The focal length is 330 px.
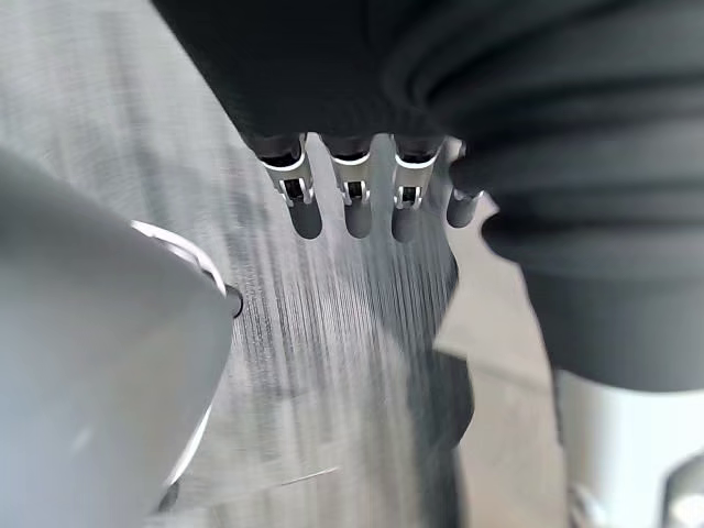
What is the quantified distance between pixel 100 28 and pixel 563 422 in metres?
0.725

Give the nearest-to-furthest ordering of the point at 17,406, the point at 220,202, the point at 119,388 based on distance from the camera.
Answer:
the point at 17,406
the point at 119,388
the point at 220,202

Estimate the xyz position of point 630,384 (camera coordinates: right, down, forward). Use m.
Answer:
(0.046, 0.019, 0.057)

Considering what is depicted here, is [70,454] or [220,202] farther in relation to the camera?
[220,202]

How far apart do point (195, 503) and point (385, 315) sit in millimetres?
458

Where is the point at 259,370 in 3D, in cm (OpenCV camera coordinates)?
(-18.1, 17.0, 59.0)

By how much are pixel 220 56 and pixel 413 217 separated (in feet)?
0.400

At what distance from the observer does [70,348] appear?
14.0 cm

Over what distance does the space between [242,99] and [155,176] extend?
552 millimetres

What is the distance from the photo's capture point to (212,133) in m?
0.542

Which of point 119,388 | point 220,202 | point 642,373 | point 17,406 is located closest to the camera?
point 642,373

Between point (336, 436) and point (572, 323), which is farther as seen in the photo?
point (336, 436)

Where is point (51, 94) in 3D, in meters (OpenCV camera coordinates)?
(-0.463, -0.269, 0.492)

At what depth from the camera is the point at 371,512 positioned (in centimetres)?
64.6

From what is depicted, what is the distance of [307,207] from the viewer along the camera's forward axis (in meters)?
0.157

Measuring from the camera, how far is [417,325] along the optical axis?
2.170 ft

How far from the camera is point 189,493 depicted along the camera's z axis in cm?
56.1

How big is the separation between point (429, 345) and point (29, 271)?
61.7cm

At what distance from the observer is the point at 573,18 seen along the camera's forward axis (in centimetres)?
4.1

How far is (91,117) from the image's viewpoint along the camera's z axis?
50.6cm

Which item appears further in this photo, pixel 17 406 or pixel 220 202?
pixel 220 202

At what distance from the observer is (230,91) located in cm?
7.6

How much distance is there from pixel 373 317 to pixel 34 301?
53.1 centimetres
